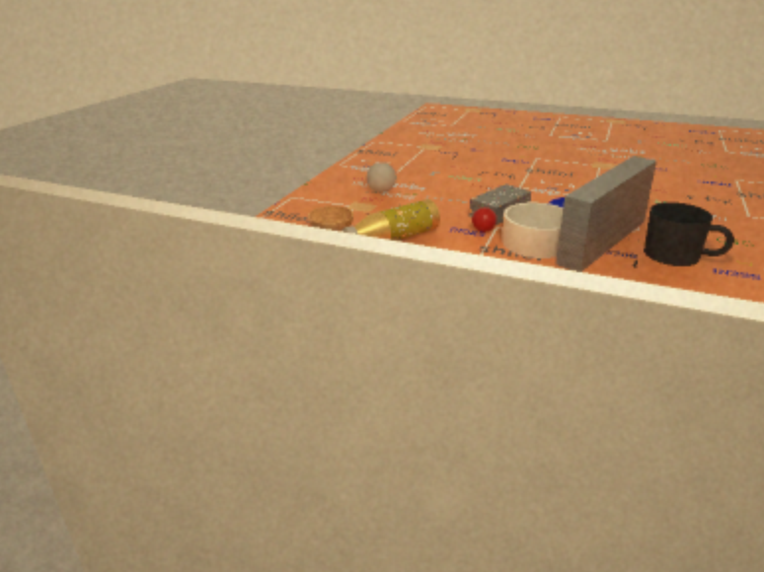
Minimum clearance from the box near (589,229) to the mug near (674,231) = 3.3 centimeters
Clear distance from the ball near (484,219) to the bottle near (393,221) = 5.3 centimeters
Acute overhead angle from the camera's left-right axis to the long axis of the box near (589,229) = 47°
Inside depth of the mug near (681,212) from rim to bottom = 6.4 centimeters
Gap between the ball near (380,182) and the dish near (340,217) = 12.3 centimeters
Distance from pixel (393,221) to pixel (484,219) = 14.7 centimeters
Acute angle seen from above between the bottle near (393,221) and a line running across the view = 32°
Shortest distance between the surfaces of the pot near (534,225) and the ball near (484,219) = 1.6 centimeters
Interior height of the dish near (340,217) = 2.0 centimeters
